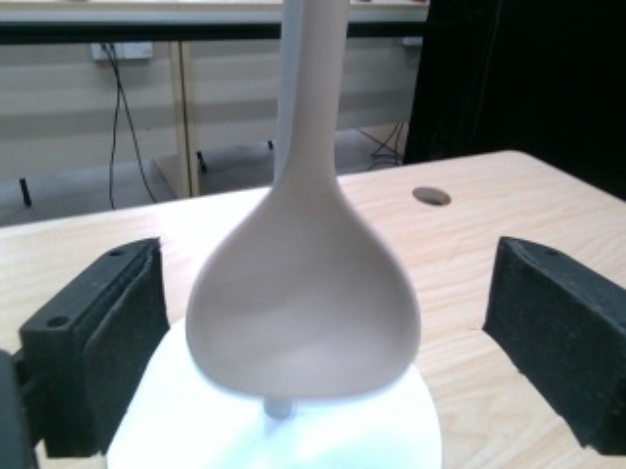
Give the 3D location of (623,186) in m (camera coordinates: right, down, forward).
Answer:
(0.797, -0.124, 1.141)

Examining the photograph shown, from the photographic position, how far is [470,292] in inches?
16.24

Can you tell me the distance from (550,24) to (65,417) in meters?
1.51

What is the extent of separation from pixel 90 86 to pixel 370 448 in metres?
1.35

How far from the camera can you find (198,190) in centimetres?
184.3

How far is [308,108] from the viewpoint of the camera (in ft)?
0.49

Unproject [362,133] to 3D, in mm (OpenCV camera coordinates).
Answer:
(295, -607, 2586)

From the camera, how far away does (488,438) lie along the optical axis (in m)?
0.29

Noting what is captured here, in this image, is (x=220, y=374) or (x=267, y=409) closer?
(x=220, y=374)

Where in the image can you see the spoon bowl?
(302, 301)

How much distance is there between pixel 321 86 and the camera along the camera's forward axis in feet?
0.48

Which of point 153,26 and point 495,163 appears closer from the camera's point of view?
point 495,163

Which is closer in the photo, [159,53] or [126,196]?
[159,53]

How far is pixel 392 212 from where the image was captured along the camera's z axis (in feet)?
1.71

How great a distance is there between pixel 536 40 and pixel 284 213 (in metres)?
1.42

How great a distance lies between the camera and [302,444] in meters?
0.26

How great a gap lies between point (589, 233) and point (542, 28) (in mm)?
1004

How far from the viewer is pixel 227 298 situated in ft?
0.60
